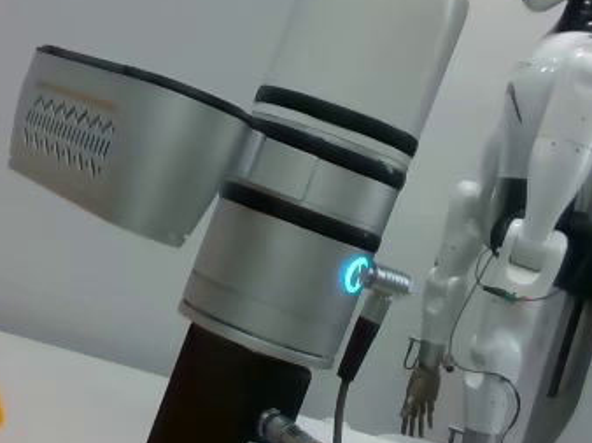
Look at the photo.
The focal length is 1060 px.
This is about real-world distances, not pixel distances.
the spot at pixel <531, 69>–the spot at pixel <417, 62> distance - 168.7 centimetres
larger camera distance the spot at pixel <179, 126> or the spot at pixel <160, 56> - the spot at pixel <160, 56>
the spot at pixel <487, 335> vs the spot at pixel <289, 268> nearer - the spot at pixel <289, 268>
estimated depth of the spot at pixel <417, 62> - 39.0 centimetres
greater camera distance (the spot at pixel <531, 69>, the spot at pixel <344, 48>) - the spot at pixel <531, 69>
the spot at pixel <289, 268>–the spot at pixel <160, 56> distance - 49.8 centimetres
line length the spot at pixel <344, 48> to the spot at pixel <487, 335> - 155.0 centimetres
